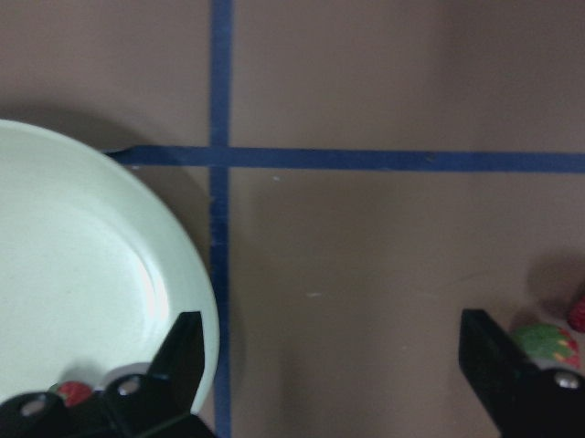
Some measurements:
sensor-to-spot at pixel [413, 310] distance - 22.8 cm
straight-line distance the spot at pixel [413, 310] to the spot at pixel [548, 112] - 11.6 cm
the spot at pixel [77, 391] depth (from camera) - 23.1 cm
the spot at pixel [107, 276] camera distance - 21.7 cm
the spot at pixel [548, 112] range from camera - 19.6 cm
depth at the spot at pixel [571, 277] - 22.1 cm
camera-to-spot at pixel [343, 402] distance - 24.7 cm
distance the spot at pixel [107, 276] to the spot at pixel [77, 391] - 7.0 cm
